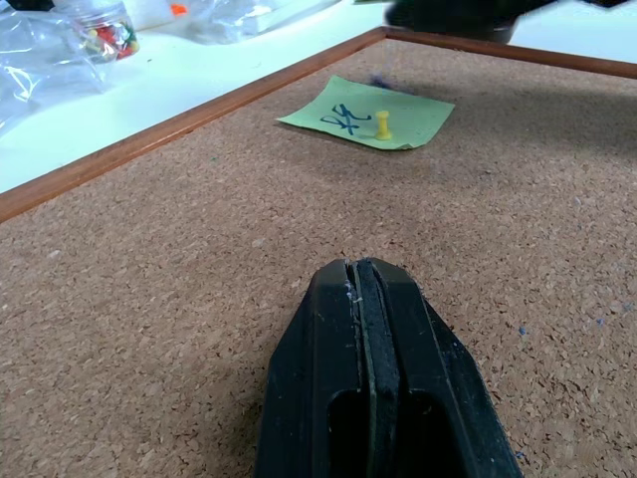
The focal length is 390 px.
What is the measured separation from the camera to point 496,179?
0.16 m

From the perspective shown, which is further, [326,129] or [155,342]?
[326,129]

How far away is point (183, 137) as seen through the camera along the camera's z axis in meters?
0.20

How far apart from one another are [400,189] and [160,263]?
0.09m

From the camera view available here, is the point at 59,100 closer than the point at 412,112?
No

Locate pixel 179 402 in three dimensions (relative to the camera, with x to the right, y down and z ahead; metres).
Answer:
(-0.035, 0.040, 0.097)

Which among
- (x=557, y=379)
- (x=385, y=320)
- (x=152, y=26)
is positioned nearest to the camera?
(x=385, y=320)

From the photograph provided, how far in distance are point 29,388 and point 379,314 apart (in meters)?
0.10

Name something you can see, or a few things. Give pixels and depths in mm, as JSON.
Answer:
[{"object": "yellow pushpin", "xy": [383, 123], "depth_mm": 187}]

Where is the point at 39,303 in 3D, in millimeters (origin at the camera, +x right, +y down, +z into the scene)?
(-90, 20, 124)

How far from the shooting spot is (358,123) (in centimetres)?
19.8

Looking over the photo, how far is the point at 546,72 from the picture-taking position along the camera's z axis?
238 millimetres

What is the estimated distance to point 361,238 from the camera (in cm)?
13.7

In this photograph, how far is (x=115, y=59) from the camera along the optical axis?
34.5cm

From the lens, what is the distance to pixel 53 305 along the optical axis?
0.12 meters

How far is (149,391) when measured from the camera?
100 mm

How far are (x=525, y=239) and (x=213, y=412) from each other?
0.11 meters

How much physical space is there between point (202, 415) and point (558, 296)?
0.10 m
